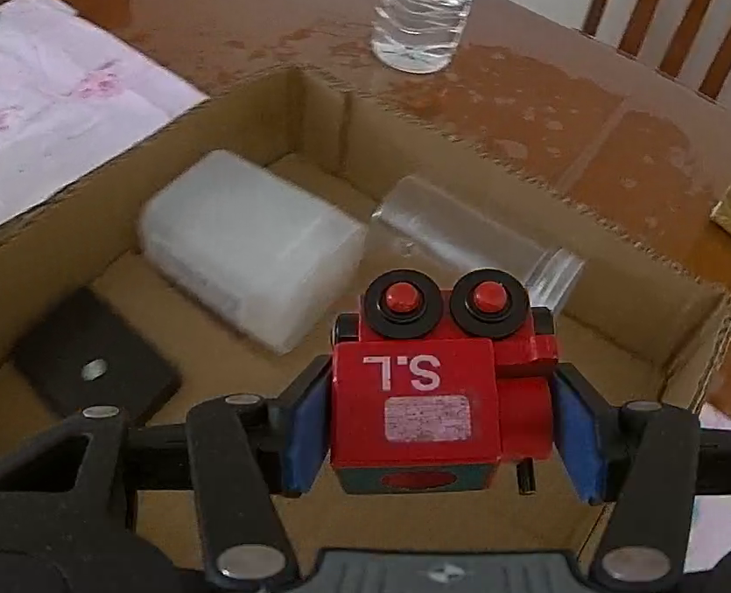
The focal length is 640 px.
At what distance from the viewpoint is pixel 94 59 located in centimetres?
41.3

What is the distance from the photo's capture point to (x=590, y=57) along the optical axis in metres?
0.494

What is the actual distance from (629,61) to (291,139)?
0.325 m

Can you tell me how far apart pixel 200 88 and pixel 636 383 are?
0.325m

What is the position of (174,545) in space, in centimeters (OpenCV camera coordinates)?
(-7.3, 9.5, 22.7)

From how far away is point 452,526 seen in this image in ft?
0.795

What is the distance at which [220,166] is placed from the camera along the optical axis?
28.9 cm

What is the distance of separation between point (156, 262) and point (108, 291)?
2.9 centimetres

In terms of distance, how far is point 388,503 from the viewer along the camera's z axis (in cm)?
24.7

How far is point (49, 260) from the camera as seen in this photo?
0.258 metres

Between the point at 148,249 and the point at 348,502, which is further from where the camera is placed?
the point at 148,249

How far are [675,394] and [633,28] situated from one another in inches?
38.01

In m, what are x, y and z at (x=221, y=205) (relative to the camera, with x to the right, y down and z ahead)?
(-0.063, -0.038, 0.276)

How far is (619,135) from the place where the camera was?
17.08 inches

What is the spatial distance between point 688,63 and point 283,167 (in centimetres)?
94.2

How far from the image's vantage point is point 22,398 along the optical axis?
0.254 metres

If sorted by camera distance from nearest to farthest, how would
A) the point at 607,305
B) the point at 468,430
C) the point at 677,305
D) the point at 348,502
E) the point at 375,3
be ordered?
the point at 468,430
the point at 348,502
the point at 677,305
the point at 607,305
the point at 375,3

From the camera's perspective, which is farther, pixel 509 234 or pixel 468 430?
pixel 509 234

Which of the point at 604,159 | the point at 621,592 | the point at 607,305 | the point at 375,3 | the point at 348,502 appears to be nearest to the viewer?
the point at 621,592

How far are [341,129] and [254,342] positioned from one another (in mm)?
121

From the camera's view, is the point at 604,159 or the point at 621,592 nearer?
the point at 621,592

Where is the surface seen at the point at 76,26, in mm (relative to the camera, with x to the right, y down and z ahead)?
(-227, -197, 434)

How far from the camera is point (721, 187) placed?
0.412m
